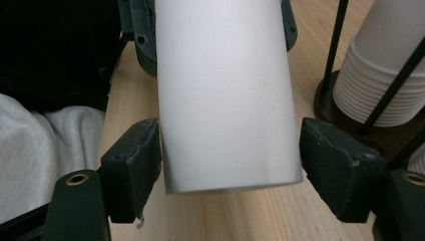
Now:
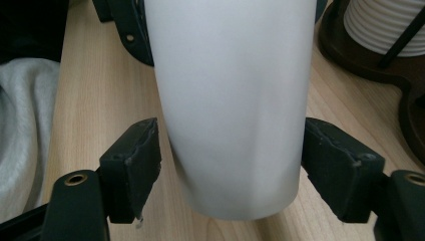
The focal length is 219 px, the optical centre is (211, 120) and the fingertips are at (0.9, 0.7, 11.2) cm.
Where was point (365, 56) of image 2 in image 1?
[349, 125]
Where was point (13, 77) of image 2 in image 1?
[67, 122]
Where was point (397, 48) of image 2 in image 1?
[374, 117]
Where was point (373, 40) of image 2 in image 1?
[356, 110]
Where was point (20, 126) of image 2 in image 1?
[75, 159]
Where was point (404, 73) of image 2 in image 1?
[380, 141]
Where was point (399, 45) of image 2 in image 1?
[375, 114]
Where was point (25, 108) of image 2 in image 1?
[78, 145]
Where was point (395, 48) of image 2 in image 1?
[372, 117]
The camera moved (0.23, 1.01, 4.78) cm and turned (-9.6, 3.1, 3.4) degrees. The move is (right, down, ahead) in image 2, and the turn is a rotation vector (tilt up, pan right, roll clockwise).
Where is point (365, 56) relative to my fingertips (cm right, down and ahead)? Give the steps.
Same point in image 1: (349, 125)
Lens distortion: small
With the camera's turn undone = (349, 125) rotated by (9.6, -3.1, -3.4) degrees = (334, 81)
Parallax in x = 334 - 365 = -31 px
Pixels from centre = 334 - 211 = 123 px
Depth = (focal length · move right - pixels from centre · move ahead) / parallax = (219 · 0.23 - 123 · 4.78) / (-31) = (50.37 - 587.94) / (-31) = -537.57 / (-31) = 17.3 cm
Right of the camera = (x - centre x) · depth / focal length = (365 - 211) · 17.3 / 219 = 12.2 cm
Down from the camera = (y - centre y) · depth / focal length = (56 - 120) · 17.3 / 219 = -5.1 cm
Offset = (right, down, depth) - fingertips = (12.2, -5.1, 17.3) - (0.9, 0.7, 11.2) = (11.3, -5.8, 6.1) cm
If I closed now, would that point be between the fingertips? no
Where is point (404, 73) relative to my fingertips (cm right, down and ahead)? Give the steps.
Same point in image 1: (380, 141)
Lens distortion: small
With the camera's turn undone = (380, 141) rotated by (9.6, -3.1, -3.4) degrees = (362, 95)
Parallax in x = 362 - 404 = -42 px
Pixels from centre = 362 - 211 = 151 px
Depth = (focal length · move right - pixels from centre · move ahead) / parallax = (219 · 0.23 - 151 · 4.78) / (-42) = (50.37 - 721.78) / (-42) = -671.41 / (-42) = 16.0 cm
Right of the camera = (x - centre x) · depth / focal length = (404 - 211) · 16.0 / 219 = 14.1 cm
Down from the camera = (y - centre y) · depth / focal length = (73 - 120) · 16.0 / 219 = -3.4 cm
Offset = (right, down, depth) - fingertips = (14.1, -3.4, 16.0) - (0.9, 0.7, 11.2) = (13.2, -4.1, 4.8) cm
If I closed now, would that point be between the fingertips? no
